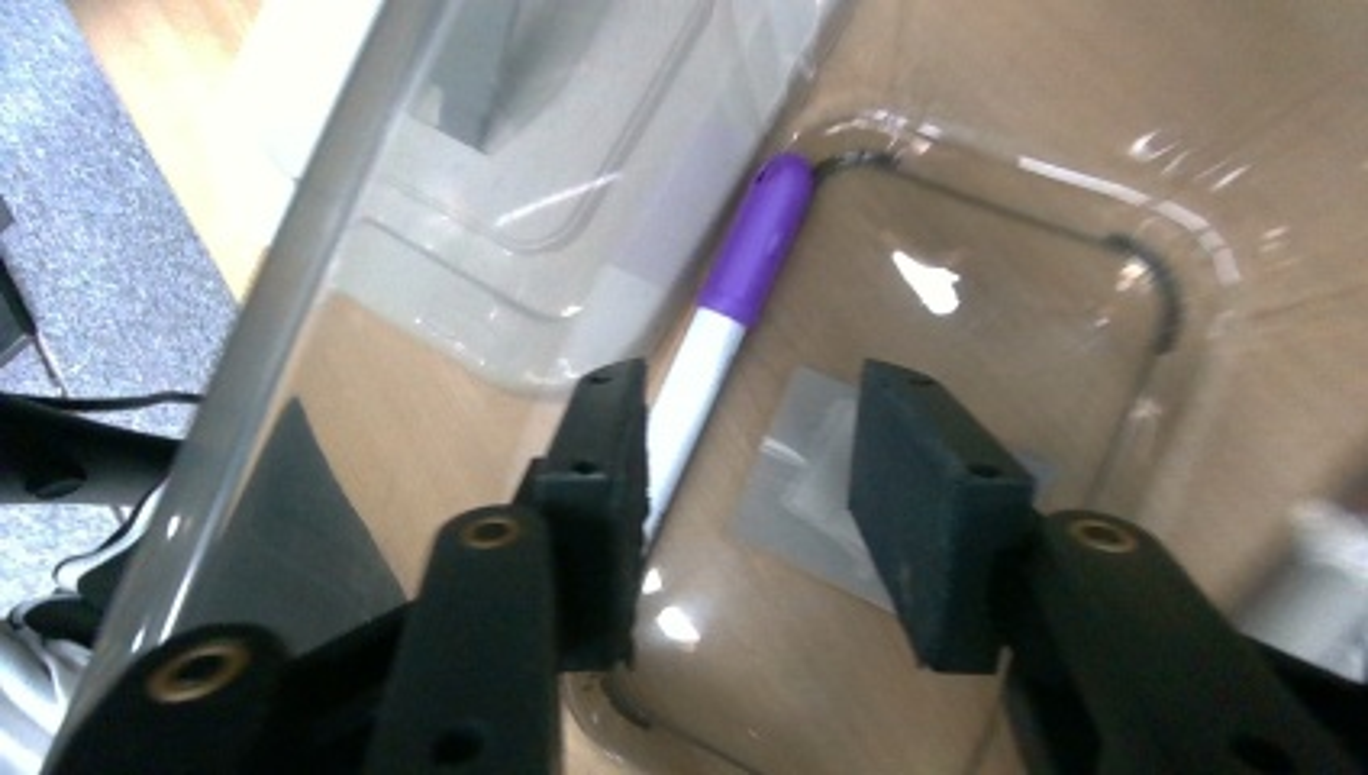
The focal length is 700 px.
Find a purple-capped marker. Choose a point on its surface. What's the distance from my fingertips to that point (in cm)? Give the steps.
Where the fingertips would meet: pixel (738, 427), depth ≈ 11.2 cm
Purple-capped marker: pixel (772, 211), depth ≈ 18.6 cm
Forward = object depth - fingertip depth = 18.6 - 11.2 = 7.4 cm
Right of the fingertips ≈ 1.5 cm
Down from the fingertips ≈ -5.3 cm
Distance = √(forward² + right² + down²) = √(7.4² + 1.5² + (-5.3)²) = 9.2 cm
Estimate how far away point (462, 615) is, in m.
0.059
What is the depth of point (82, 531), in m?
0.999
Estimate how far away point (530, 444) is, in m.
0.210
